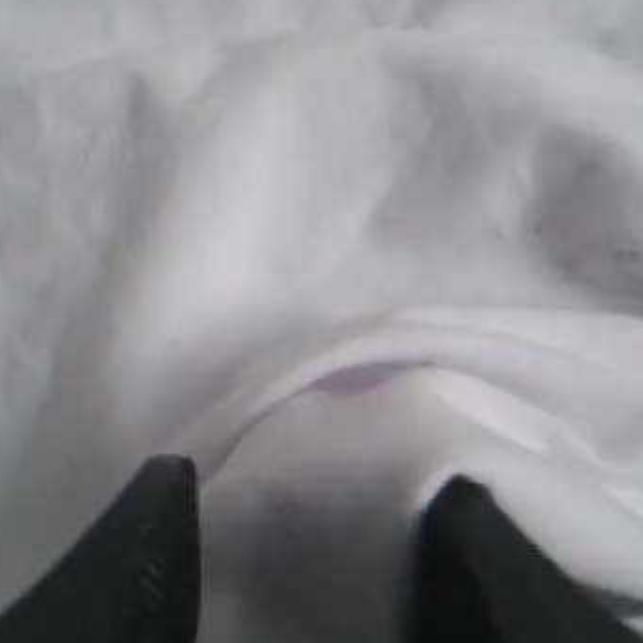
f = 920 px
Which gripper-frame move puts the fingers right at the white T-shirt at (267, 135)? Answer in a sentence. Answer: Move 0.6 cm to the left, 2.5 cm up and 11.1 cm forward.
